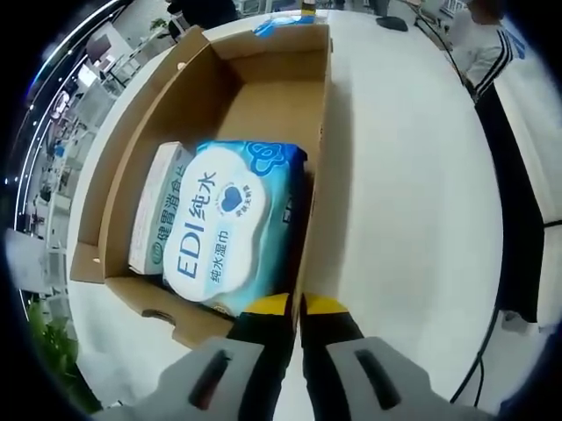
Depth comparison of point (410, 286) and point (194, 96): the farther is point (194, 96).
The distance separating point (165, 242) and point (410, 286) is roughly 22 cm.
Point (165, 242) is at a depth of 13 cm.
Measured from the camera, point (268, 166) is 12 cm away.
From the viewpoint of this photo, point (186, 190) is 12 cm away.
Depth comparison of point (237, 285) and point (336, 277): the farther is point (336, 277).
